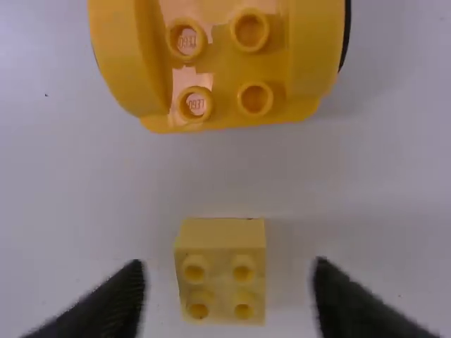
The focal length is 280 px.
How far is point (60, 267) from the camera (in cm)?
12.5
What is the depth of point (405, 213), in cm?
10.2
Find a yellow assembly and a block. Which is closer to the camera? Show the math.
Yellow assembly: pixel (188, 65), depth ≈ 6.7 cm
Block: pixel (220, 253), depth ≈ 8.9 cm
Compare the depths: 6.7 < 8.9
Closer: yellow assembly
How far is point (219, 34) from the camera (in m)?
0.06
